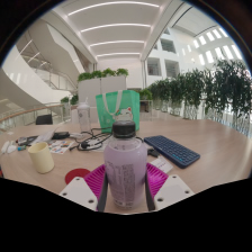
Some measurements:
In this image, which is closer: point [134, 171] or the keyboard seen at [171, 150]?
(a) point [134, 171]
(b) the keyboard seen at [171, 150]
a
The table seen at [202, 169] or point [163, 87], farther from camera?
(a) point [163, 87]
(b) the table seen at [202, 169]
a
What's the camera depth reading for the red coaster seen at [77, 174]?
(a) 63.2 centimeters
(b) 39.2 centimeters
(c) 24.3 centimeters
c
Measure the keyboard seen at [171, 150] to the red coaster seen at [77, 174], straight line.
(a) 73.3 centimeters
(b) 35.6 centimeters
b
What distance is point [99, 127] from the camera at?
(a) 80.2 centimeters
(b) 56.7 centimeters
a
how far is point [163, 87] from the table seen at [202, 169] in real life
(a) 44.0 centimeters
(b) 422.4 centimeters
(c) 93.6 centimeters
(d) 198.8 centimeters
b
Estimate depth: point [183, 117].
(a) 290.3 centimeters
(b) 423.5 centimeters
a
State how much farther from the camera point [196, 126] is than point [162, 154].
(a) 17.2 centimeters
(b) 34.9 centimeters
(c) 24.5 centimeters
b
